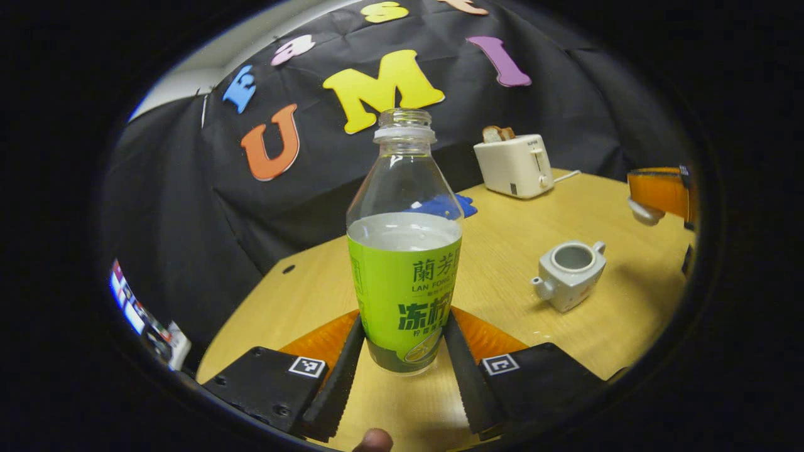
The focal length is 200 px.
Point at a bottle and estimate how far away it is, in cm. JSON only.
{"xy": [406, 214], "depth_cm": 8.6}
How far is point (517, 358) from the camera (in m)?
0.06
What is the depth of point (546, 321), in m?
0.14
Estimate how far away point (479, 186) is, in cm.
57.4
